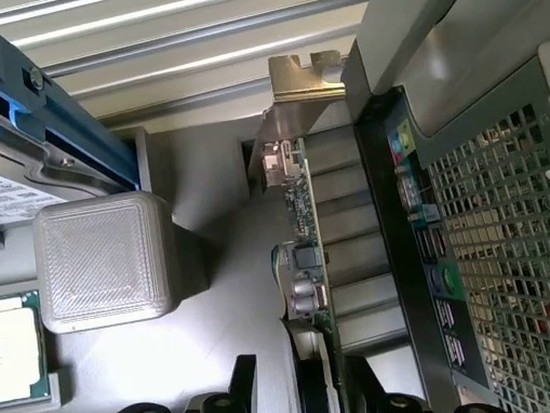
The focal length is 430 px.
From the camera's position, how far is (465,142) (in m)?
0.15

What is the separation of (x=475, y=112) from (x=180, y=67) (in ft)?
0.57

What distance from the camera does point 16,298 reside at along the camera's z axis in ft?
0.74

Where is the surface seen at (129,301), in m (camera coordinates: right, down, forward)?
(-0.033, 0.021, 0.096)

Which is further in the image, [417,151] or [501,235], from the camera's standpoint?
[417,151]

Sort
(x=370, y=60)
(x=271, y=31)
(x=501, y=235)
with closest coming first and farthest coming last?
(x=501, y=235)
(x=370, y=60)
(x=271, y=31)

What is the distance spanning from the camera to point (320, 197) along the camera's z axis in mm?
244

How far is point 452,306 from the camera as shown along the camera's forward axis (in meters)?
0.20

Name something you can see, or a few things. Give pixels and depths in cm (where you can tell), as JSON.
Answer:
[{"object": "blue caddy", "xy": [10, 66], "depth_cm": 10.9}, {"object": "grey textured block", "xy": [105, 258], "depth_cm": 9.7}, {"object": "gpu", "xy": [304, 258]}, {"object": "metal end bracket", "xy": [297, 75]}]

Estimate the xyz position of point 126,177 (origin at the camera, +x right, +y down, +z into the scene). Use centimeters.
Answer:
(-7.1, -1.4, 20.2)

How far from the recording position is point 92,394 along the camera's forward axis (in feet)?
0.73

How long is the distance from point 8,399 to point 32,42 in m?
0.20

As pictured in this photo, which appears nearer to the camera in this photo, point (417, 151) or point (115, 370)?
point (417, 151)

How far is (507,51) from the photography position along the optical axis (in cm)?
11.8

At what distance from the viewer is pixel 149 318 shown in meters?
0.10

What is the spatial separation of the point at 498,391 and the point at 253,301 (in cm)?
12.2

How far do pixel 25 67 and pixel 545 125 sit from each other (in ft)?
0.47

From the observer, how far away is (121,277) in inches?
3.79
